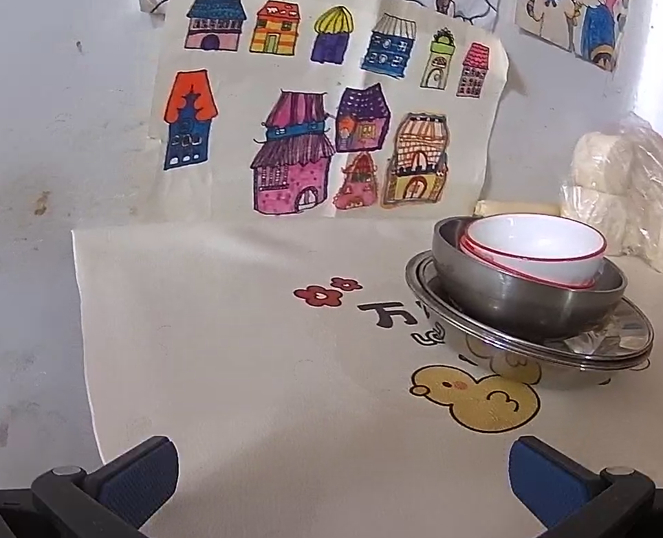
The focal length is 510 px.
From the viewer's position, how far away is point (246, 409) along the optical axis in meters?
0.217

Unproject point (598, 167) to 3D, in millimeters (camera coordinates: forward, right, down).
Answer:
(530, 305, -123)

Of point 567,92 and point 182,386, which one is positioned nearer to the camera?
point 182,386

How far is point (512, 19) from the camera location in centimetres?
51.5

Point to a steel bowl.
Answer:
(531,295)

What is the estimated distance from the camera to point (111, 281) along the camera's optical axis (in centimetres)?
31.3

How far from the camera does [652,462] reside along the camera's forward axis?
0.209m

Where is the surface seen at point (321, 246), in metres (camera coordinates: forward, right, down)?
(0.422, -0.008, -0.019)

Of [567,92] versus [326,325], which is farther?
[567,92]

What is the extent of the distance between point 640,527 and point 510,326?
195mm

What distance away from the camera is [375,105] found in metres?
0.473

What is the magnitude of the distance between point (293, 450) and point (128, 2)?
334 mm

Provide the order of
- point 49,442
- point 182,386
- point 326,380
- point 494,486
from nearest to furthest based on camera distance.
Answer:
1. point 494,486
2. point 182,386
3. point 326,380
4. point 49,442

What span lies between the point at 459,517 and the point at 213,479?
0.304 ft

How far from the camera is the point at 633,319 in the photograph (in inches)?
11.86

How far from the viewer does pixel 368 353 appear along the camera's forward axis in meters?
0.277

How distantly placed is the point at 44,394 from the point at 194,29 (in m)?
0.337

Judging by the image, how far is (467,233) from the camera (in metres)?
0.308
